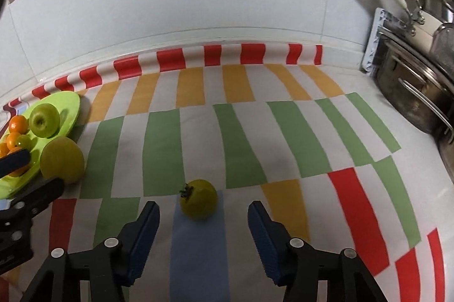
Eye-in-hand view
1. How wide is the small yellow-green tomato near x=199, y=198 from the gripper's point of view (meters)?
That'd be about 0.027 m.
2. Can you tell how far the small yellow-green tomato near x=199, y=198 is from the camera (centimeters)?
About 12.9 cm from the camera.
